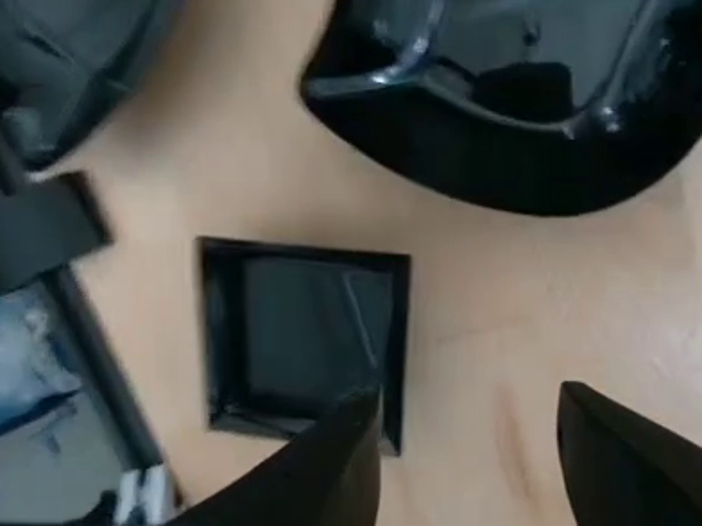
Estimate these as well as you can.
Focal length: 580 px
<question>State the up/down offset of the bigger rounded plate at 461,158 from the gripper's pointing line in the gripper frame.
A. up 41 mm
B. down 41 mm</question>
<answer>A</answer>
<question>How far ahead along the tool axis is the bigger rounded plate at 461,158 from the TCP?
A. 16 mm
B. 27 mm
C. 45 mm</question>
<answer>C</answer>
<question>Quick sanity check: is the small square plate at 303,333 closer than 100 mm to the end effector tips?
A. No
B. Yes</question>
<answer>B</answer>
